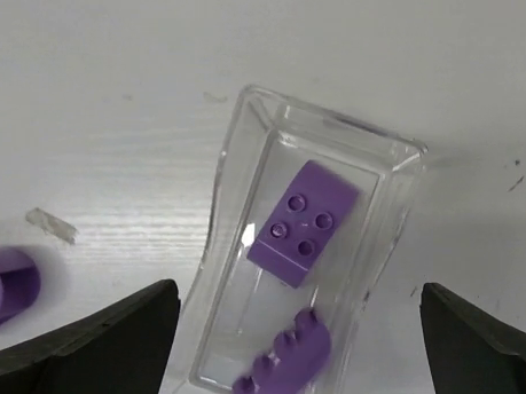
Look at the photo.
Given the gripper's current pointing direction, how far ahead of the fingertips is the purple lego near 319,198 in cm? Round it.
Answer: About 7cm.
